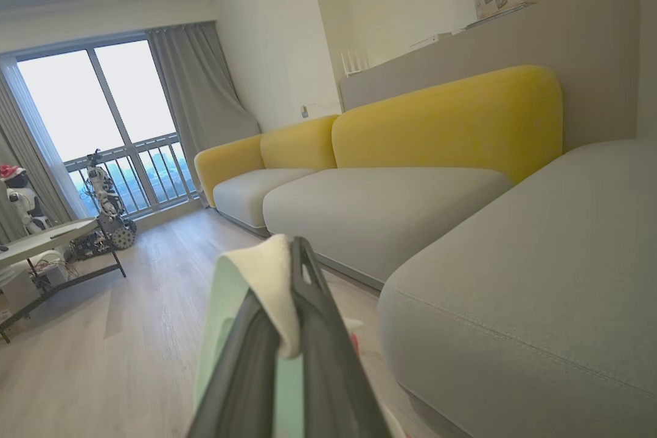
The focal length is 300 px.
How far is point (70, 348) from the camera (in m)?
1.38
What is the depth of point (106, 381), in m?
1.09
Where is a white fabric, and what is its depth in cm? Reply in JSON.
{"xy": [239, 193], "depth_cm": 211.1}
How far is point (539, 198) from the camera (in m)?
0.71
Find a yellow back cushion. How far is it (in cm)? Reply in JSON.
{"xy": [480, 122], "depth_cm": 110.8}
